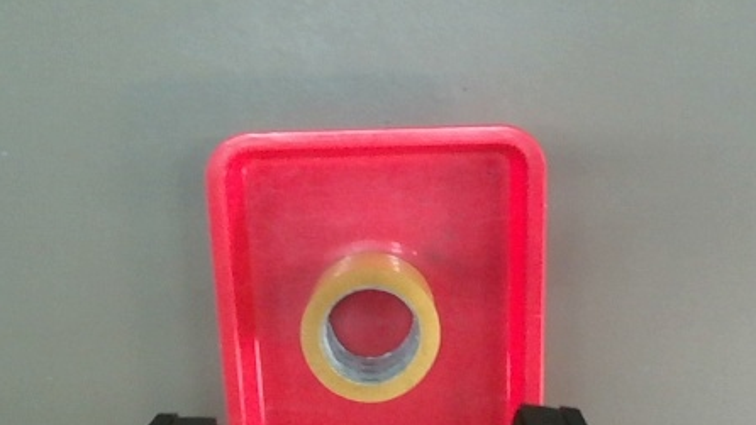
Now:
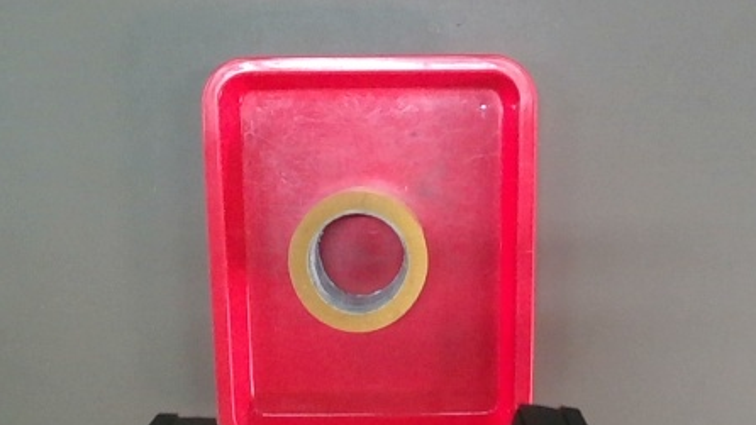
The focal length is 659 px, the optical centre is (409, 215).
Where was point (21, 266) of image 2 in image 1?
[25, 340]
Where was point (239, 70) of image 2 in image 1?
[243, 144]
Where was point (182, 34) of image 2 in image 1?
[181, 104]
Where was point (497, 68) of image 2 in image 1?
[504, 136]
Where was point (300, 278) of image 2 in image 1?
[313, 352]
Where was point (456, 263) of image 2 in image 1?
[466, 325]
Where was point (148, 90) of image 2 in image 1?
[148, 162]
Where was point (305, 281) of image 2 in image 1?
[318, 355]
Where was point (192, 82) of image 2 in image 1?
[194, 152]
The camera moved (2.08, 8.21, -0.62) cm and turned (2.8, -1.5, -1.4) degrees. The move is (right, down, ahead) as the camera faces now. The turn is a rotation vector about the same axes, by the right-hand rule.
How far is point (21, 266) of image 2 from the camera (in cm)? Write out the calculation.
Match in image 1: (25, 340)
Lens distortion: small
Corrected for the turn = (25, 340) rotated by (-2.8, 1.5, 1.4) degrees = (41, 362)
Parallax in y = 362 - 266 = 96 px
Pixels from centre = 362 - 215 = 147 px
Depth = (focal length * move down - pixels from centre * move ahead) / parallax = (659 * 8.21 - 147 * (-0.62)) / 96 = (5410.39 - (-91.14)) / 96 = 5501.53 / 96 = 57.3 cm
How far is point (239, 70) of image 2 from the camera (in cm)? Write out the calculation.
Match in image 1: (243, 144)
Lens distortion: small
Corrected for the turn = (243, 144) rotated by (-2.8, 1.5, 1.4) degrees = (263, 173)
Parallax in y = 173 - 70 = 103 px
Pixels from centre = 173 - 215 = -42 px
Depth = (focal length * move down - pixels from centre * move ahead) / parallax = (659 * 8.21 - (-42) * (-0.62)) / 103 = (5410.39 - 26.04) / 103 = 5384.35 / 103 = 52.3 cm
